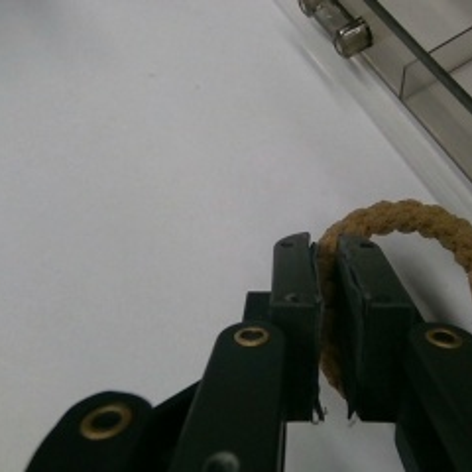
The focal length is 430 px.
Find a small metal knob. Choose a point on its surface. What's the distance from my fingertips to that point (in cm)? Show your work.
Where the fingertips would meet: at (312, 261), depth ≈ 11.2 cm
Small metal knob: at (353, 36), depth ≈ 14.7 cm
Forward = object depth - fingertip depth = 14.7 - 11.2 = 3.5 cm
Right of the fingertips ≈ 1.7 cm
Down from the fingertips ≈ -7.6 cm
Total distance = √(forward² + right² + down²) = √(3.5² + 1.7² + (-7.6)²) = 8.5 cm
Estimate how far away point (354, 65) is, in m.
0.17
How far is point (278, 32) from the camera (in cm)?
17.7
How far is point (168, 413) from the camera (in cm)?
6.2
